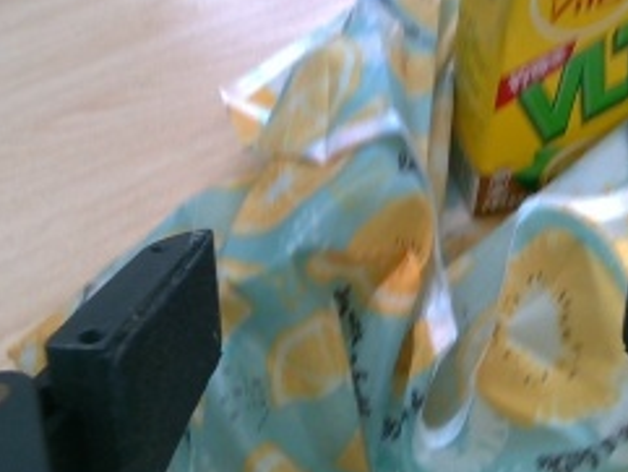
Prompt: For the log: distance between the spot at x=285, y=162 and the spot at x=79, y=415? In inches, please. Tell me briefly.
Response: They're about 4 inches apart.

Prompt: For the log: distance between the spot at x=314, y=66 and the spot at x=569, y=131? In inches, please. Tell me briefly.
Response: They're about 4 inches apart.

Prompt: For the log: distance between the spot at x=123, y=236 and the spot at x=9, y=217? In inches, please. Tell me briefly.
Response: They're about 2 inches apart.

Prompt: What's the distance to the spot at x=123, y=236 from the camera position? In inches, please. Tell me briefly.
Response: Around 9 inches.

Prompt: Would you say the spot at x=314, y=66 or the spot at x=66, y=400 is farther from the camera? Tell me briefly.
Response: The spot at x=314, y=66 sits farther back.

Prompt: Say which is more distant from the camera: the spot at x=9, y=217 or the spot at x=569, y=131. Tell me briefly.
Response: The spot at x=9, y=217, I'd say.

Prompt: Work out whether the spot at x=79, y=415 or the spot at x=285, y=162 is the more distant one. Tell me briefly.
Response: It would be the spot at x=285, y=162.

